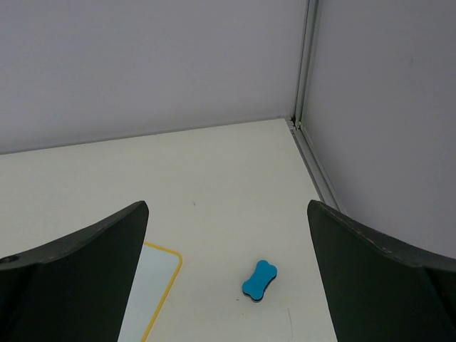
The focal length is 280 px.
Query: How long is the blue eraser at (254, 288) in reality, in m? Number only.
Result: 0.070
